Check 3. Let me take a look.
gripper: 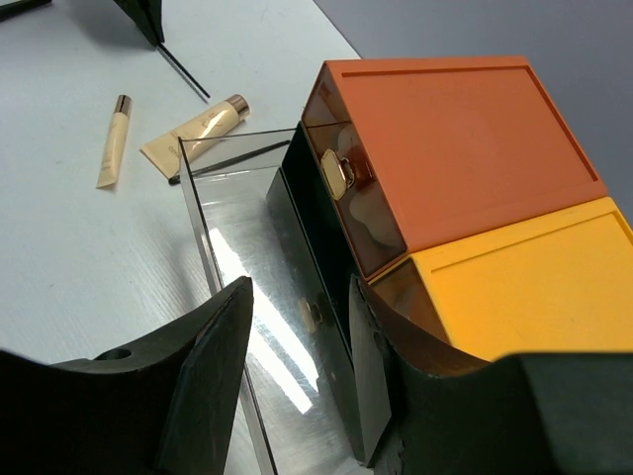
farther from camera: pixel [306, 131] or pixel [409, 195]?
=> Pixel [306, 131]
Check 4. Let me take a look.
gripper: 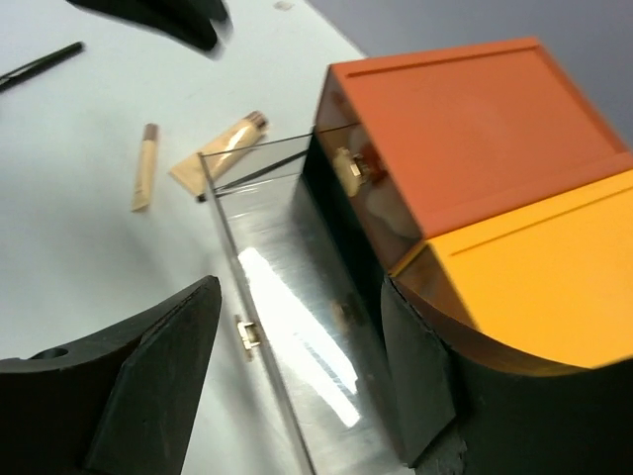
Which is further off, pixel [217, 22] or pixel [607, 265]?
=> Pixel [607, 265]
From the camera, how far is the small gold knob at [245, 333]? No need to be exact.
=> 317 millimeters
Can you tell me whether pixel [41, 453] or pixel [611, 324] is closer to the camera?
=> Pixel [41, 453]
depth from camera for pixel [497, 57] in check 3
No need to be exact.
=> 373 millimeters
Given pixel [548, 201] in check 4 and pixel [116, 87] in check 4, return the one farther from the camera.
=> Pixel [116, 87] in check 4
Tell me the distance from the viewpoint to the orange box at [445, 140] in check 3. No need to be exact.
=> 309 millimeters
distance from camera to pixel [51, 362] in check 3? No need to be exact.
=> 362 millimeters
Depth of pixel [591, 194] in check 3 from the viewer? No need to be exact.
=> 339 millimeters
